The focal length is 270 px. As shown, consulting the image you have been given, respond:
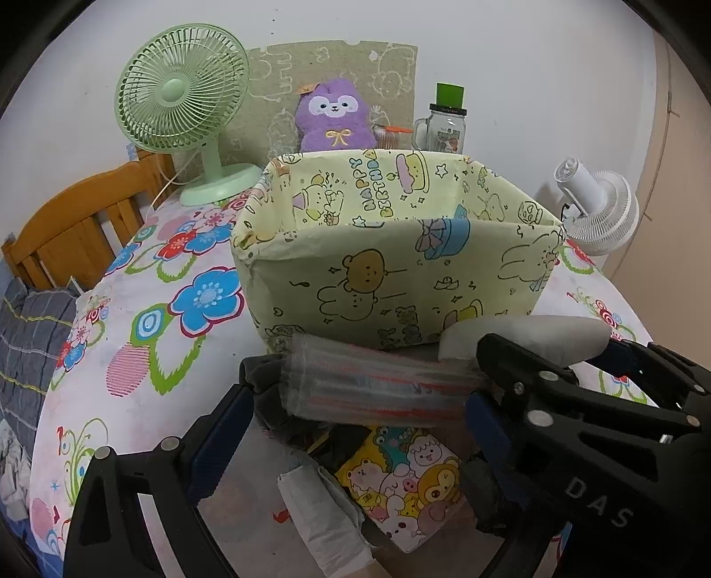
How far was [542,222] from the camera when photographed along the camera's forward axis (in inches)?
5.84

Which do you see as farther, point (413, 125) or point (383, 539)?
point (413, 125)

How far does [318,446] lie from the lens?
0.405ft

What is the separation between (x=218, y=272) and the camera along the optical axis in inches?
10.04

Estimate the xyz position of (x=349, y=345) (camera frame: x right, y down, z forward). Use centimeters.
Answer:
(-0.4, 1.5, 11.5)

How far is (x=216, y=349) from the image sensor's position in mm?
190

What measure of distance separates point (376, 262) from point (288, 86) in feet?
1.80

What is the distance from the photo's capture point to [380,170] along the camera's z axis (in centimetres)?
23.2

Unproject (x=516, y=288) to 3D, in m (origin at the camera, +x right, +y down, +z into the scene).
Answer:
(0.105, -0.015, 0.160)

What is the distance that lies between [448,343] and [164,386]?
20.2 cm

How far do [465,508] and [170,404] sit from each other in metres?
0.20

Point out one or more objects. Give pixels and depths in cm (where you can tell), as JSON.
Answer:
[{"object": "pale yellow cartoon-print storage box", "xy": [391, 267], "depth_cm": 12.7}, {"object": "purple plush", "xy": [336, 116], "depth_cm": 39.3}, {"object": "white fan", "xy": [596, 205]}, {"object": "wooden bed headboard", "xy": [76, 222]}, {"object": "white packet", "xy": [325, 516], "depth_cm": 10.0}, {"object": "green fan", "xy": [182, 111], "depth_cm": 24.5}]

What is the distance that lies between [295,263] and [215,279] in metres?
0.18

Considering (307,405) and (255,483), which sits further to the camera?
(255,483)

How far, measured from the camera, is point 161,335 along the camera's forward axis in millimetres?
196

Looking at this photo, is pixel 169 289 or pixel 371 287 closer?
pixel 371 287

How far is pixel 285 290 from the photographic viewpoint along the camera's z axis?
4.91 inches

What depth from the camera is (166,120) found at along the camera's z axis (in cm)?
24.1
